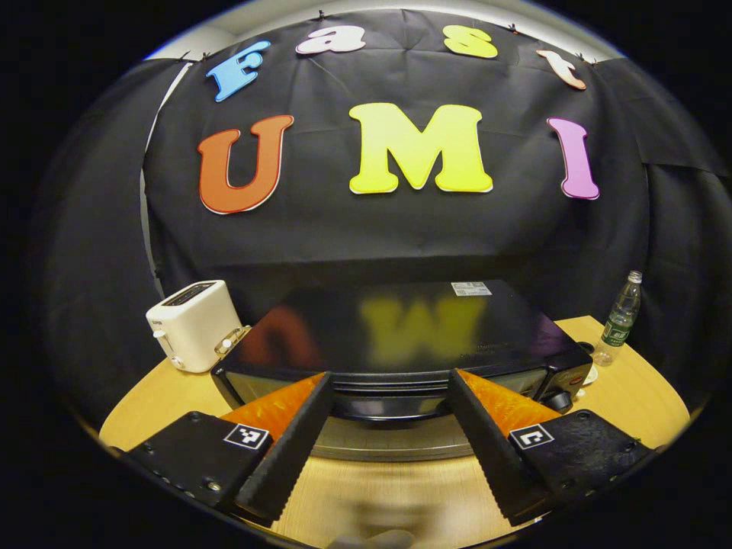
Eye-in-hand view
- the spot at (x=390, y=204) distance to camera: 498 millimeters.
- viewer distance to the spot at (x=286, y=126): 465 millimeters.
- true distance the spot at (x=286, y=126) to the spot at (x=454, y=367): 629 millimeters.
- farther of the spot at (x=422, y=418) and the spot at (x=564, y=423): The spot at (x=422, y=418).
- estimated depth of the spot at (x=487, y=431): 69 millimeters.
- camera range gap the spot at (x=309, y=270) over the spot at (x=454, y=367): 398 millimeters.
